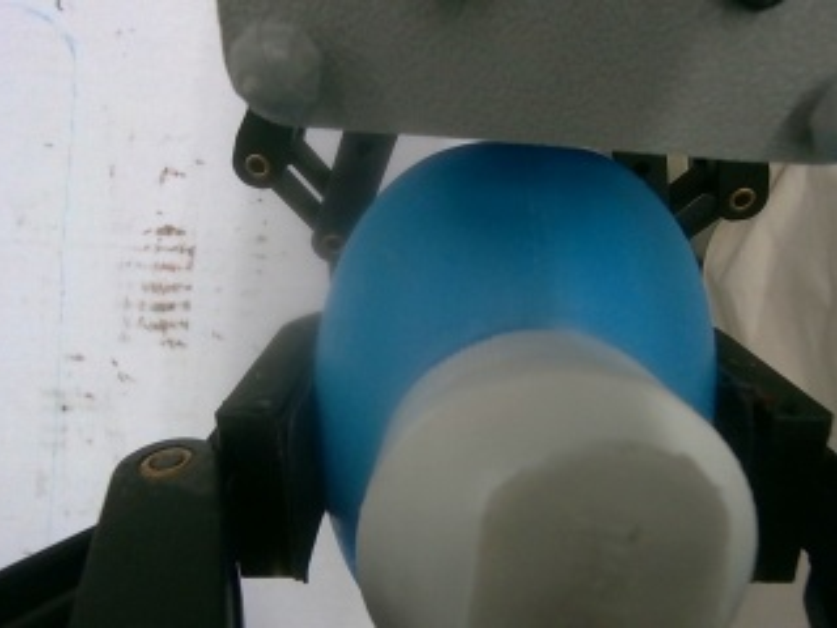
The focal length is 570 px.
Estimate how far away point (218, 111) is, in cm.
32.6
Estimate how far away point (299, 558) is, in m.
0.078
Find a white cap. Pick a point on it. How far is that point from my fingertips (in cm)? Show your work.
Where the fingertips would meet: pixel (490, 347), depth ≈ 11.2 cm
White cap: pixel (561, 511), depth ≈ 5.2 cm
Ahead = object depth - fingertip depth = 5.2 - 11.2 = -6.0 cm
Right of the fingertips ≈ 0.1 cm
Down from the fingertips ≈ 1.1 cm
Distance = √(ahead² + right² + down²) = √((-6.0)² + 0.1² + 1.1²) = 6.1 cm
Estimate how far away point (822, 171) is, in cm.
39.2
